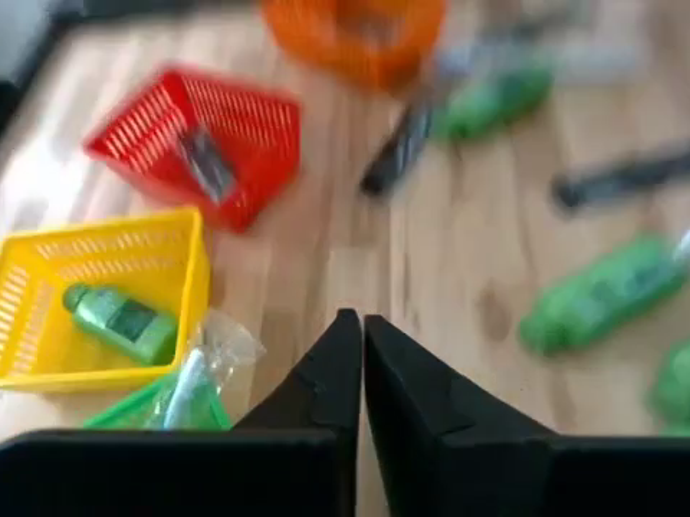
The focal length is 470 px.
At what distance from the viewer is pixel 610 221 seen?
37.0cm

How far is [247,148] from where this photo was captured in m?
0.46

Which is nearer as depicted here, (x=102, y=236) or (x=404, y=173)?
(x=102, y=236)

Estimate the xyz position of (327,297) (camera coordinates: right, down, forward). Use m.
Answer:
(-0.015, 0.031, 0.366)

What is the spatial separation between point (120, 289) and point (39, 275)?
0.217 ft

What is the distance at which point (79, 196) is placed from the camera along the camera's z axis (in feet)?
1.58

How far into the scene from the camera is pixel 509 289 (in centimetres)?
34.9

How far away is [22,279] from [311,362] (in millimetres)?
374

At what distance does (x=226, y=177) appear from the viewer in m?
0.42

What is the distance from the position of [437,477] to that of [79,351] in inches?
14.47

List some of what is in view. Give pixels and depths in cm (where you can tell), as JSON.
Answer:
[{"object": "clear tube", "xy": [187, 391]}, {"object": "green basket", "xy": [127, 414], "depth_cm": 25.5}]

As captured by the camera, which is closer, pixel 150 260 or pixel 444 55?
pixel 150 260

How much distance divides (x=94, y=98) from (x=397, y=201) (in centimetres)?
44.7

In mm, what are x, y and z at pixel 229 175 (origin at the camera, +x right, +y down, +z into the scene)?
(-107, -76, 425)

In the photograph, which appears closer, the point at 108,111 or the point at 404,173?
the point at 404,173

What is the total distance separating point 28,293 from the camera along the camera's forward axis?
0.35 meters

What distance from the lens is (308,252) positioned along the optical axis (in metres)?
0.40

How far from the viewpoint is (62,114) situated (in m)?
0.58
